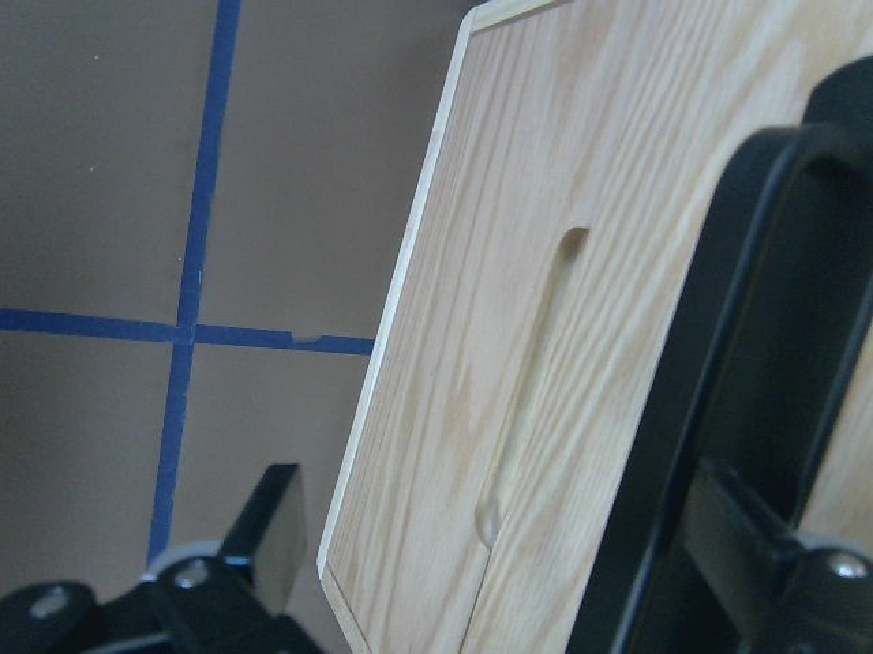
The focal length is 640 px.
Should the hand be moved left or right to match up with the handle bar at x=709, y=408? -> right
